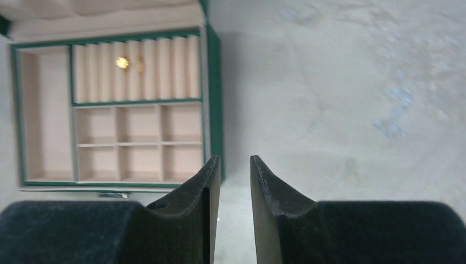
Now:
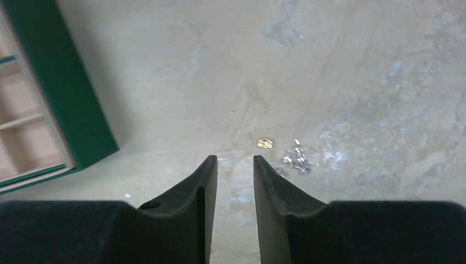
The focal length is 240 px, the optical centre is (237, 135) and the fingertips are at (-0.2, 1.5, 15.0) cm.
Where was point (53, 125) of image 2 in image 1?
[207, 154]
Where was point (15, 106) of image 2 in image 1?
[175, 129]
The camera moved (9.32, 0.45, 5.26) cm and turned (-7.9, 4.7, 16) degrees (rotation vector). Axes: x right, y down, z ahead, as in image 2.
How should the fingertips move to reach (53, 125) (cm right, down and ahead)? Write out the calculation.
Same point in image 1: (207, 154)
Lens distortion: small
Corrected for the turn = (207, 154) rotated by (7.9, -4.7, -16) degrees = (189, 132)
Disparity in x = 189 - 53 = 136 px
Pixels from centre = 189 - 237 = -48 px
Depth = (focal length * move right - pixels from centre * move ahead) / disparity = (240 * 9.32 - (-48) * 5.26) / 136 = (2236.8 - (-252.48)) / 136 = 2489.28 / 136 = 18.3 cm
Right of the camera ≈ -14.3 cm
Down from the camera ≈ -0.8 cm
From the fingertips = (right, down, depth) - fingertips = (-14.3, -0.8, 18.3) - (-0.2, 1.5, 15.0) = (-14.1, -2.3, 3.3) cm
Between the fingers? no
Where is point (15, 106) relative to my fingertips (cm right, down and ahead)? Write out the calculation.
Same point in image 1: (175, 129)
Lens distortion: small
Corrected for the turn = (175, 129) rotated by (7.9, -4.7, -16) degrees = (149, 116)
Disparity in x = 149 - 15 = 134 px
Pixels from centre = 149 - 237 = -88 px
Depth = (focal length * move right - pixels from centre * move ahead) / disparity = (240 * 9.32 - (-88) * 5.26) / 134 = (2236.8 - (-462.88)) / 134 = 2699.68 / 134 = 20.1 cm
Right of the camera ≈ -18.9 cm
Down from the camera ≈ -2.5 cm
From the fingertips = (right, down, depth) - fingertips = (-18.9, -2.5, 20.1) - (-0.2, 1.5, 15.0) = (-18.7, -4.0, 5.1) cm
Between the fingers? no
